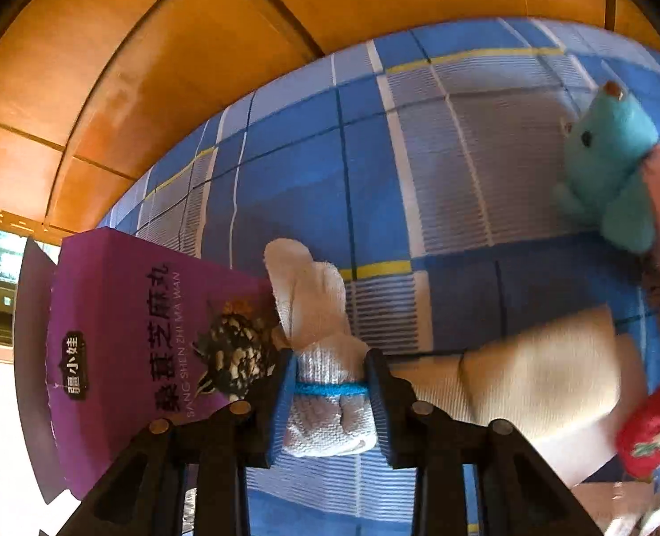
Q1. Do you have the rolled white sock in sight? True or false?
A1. True

